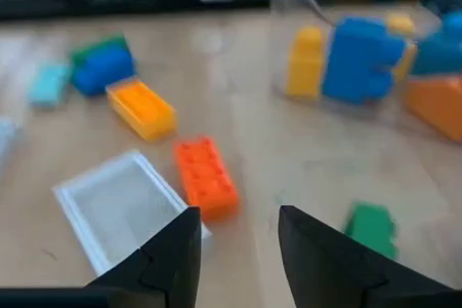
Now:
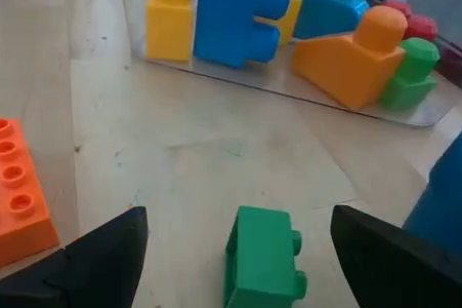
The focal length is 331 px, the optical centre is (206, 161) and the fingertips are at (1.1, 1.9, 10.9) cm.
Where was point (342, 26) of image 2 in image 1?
[453, 65]
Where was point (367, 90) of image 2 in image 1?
out of view
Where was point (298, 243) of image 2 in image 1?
[394, 229]
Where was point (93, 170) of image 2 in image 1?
[252, 175]
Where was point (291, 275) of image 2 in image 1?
[387, 245]
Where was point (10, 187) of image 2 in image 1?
[218, 180]
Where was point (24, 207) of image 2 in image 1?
[226, 192]
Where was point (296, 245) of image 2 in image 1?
[391, 229]
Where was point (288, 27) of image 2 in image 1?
[403, 68]
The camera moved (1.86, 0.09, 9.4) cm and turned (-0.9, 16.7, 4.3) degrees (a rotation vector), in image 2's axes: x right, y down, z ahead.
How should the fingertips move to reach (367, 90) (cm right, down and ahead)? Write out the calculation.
Match in image 1: out of view, so can't triangulate
Depth by eye ≈ 21.3 cm
Right of the camera = (x − centre x) × depth ÷ focal length = (367 − 206) × 21.3 ÷ 331 = 10.4 cm
Down from the camera = (y − centre y) × depth ÷ focal length = (90 − 161) × 21.3 ÷ 331 = -4.6 cm
Offset = (right, down, depth) − fingertips = (10.4, -4.6, 21.3) − (1.1, 1.9, 10.9) = (9.3, -6.5, 10.4) cm
If I closed now, would that point be between the fingertips? no
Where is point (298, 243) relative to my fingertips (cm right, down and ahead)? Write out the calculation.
Match in image 1: (394, 229)
Lens distortion: small
Corrected for the turn = (394, 229) rotated by (0.9, -16.7, -4.3) degrees = (285, 207)
Shift in y = 207 − 243 = -36 px
Pixels from centre = 207 − 161 = 46 px
Depth = (focal length × move down − pixels from centre × move ahead) ÷ shift = (331 × 0.09 − 46 × 9.4) ÷ (-36) = (29.79 − 432.4) ÷ (-36) = -402.61 ÷ (-36) = 11.2 cm
Right of the camera = (x − centre x) × depth ÷ focal length = (298 − 206) × 11.2 ÷ 331 = 3.1 cm
Down from the camera = (y − centre y) × depth ÷ focal length = (243 − 161) × 11.2 ÷ 331 = 2.8 cm
Offset = (right, down, depth) − fingertips = (3.1, 2.8, 11.2) − (1.1, 1.9, 10.9) = (2.0, 0.9, 0.3) cm
If I closed now, would that point be between the fingertips? maybe
